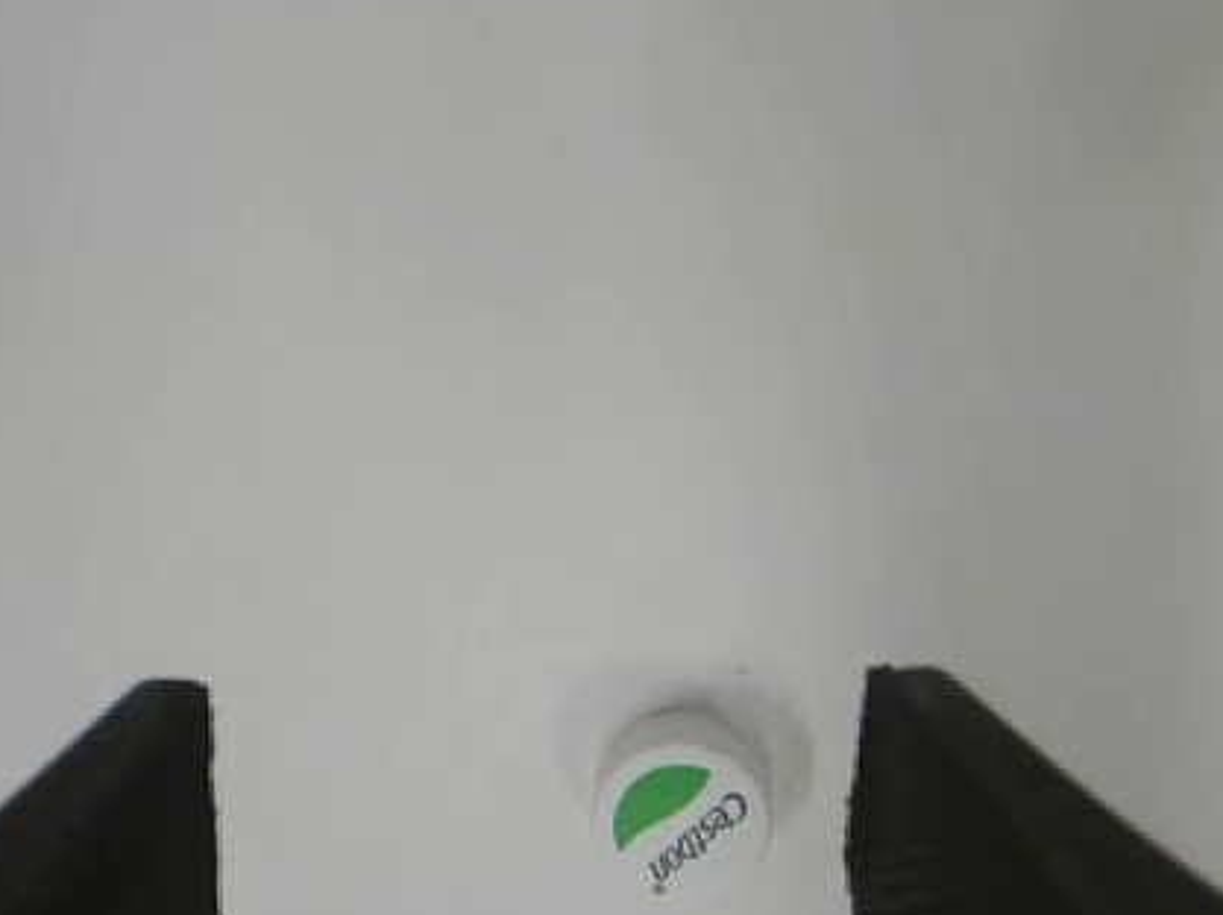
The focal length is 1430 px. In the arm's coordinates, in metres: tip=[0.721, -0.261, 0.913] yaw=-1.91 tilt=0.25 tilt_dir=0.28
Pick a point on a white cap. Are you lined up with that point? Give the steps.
White cap: pixel (681, 813)
Spot straight below the gripper: (637, 438)
Offset right in the picture ≈ 0.011 m
Offset up in the picture ≈ -0.063 m
Picture right, in the arm's axes = (cos(yaw), sin(yaw)) = (cos(-1.91), sin(-1.91)) = (-0.333, -0.943)
Picture up, in the arm's axes = (-sin(yaw), cos(yaw)) = (0.943, -0.333)
Move = offset right · picture right + offset up · picture up = 0.011 · (-0.333, -0.943) + (-0.063) · (0.943, -0.333) = (-0.063, 0.011) m
New position = tip + move = (0.721, -0.261) + (-0.063, 0.011) = (0.658, -0.250) m
Distance to move = √((-0.063)² + 0.011²) = 0.064 m
Lined up (within 0.02 m)? 0.064 ≥ 0.02, so no
